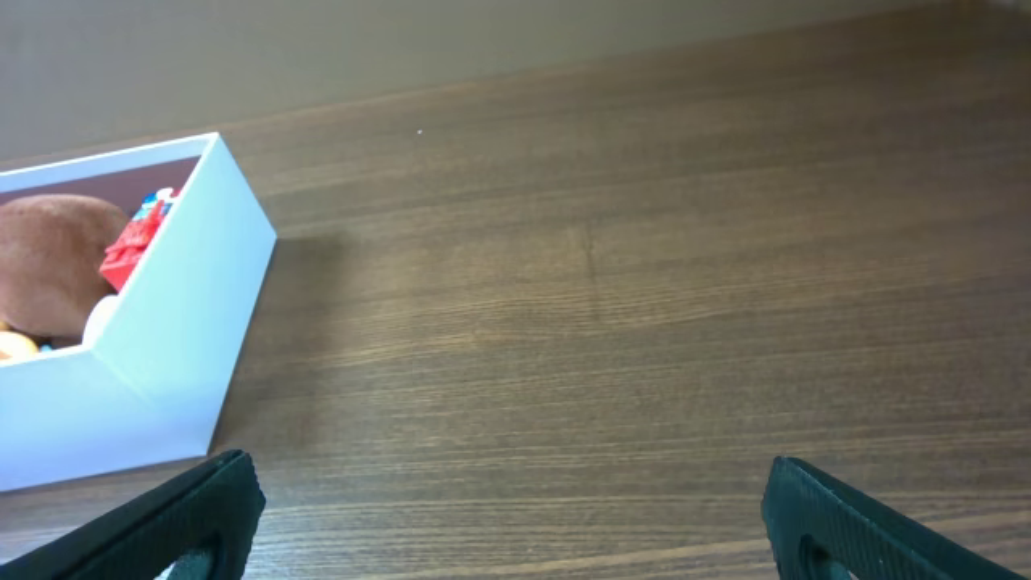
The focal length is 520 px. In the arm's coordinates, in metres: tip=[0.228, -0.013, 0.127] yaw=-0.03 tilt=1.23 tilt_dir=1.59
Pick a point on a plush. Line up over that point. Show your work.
Plush: at (58, 226)
Where the gripper would land: below the image
Error right in the image: about -0.280 m
Error up in the image: about 0.200 m
Image right, in the arm's axes = (cos(yaw), sin(yaw)) = (cos(-0.03), sin(-0.03)) = (1.000, -0.030)
Image up, in the arm's axes = (-sin(yaw), cos(yaw)) = (0.030, 1.000)
Move = error right * image right + error up * image up = -0.280 * (1.000, -0.030) + 0.200 * (0.030, 1.000) = (-0.274, 0.208) m
New position = tip + move = (0.228, -0.013) + (-0.274, 0.208) = (-0.046, 0.195) m
Distance to move = sqrt((-0.274)^2 + 0.208^2) = 0.344 m
Already lined up (within 0.02 m)? 0.344 >= 0.02, so no
